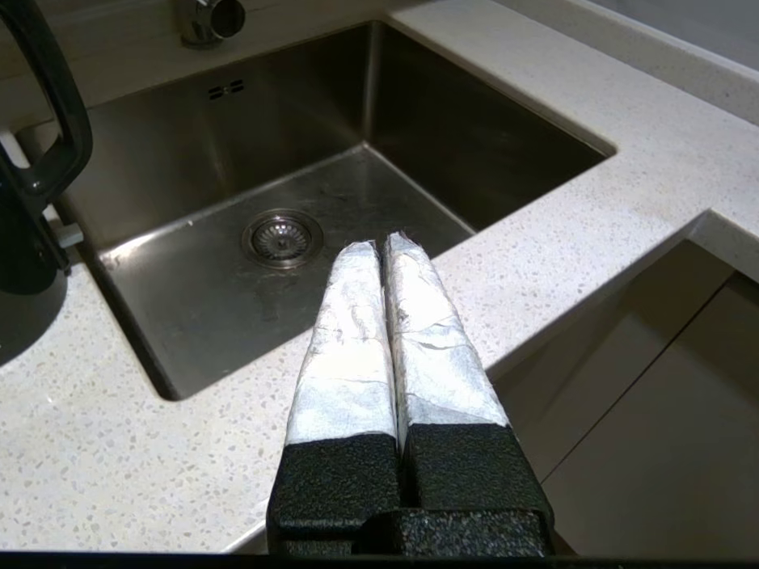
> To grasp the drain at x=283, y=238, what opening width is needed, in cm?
around 11.3 cm
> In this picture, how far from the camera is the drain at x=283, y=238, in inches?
around 29.4 in
